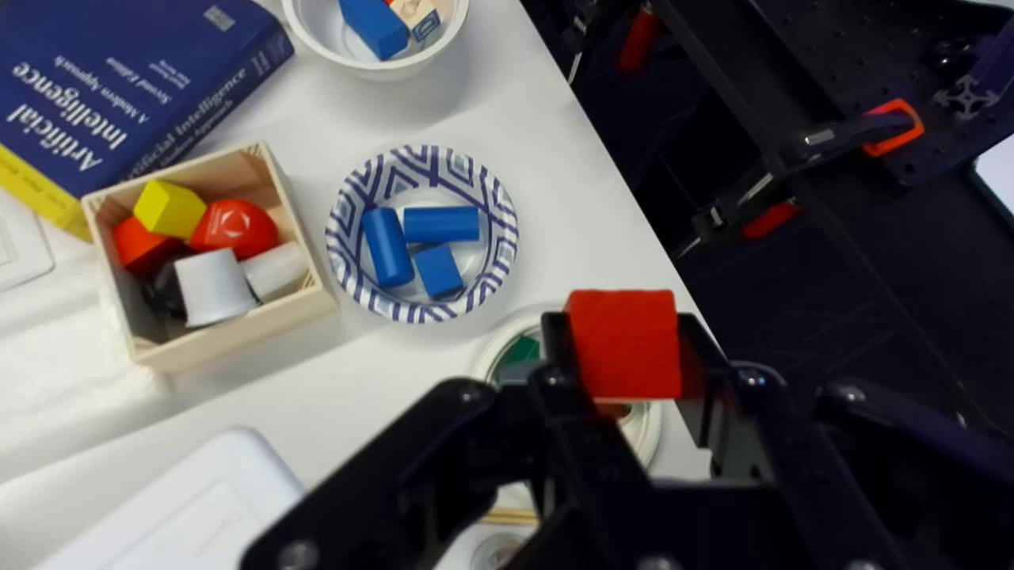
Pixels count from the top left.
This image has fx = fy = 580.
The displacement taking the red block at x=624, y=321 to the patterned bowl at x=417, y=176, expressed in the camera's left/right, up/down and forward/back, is 0.111 m to the left, 0.102 m up and 0.336 m forward.
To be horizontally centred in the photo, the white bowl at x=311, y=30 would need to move right.
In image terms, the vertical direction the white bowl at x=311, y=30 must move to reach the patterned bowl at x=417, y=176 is down.
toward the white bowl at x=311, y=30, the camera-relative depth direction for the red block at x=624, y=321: farther
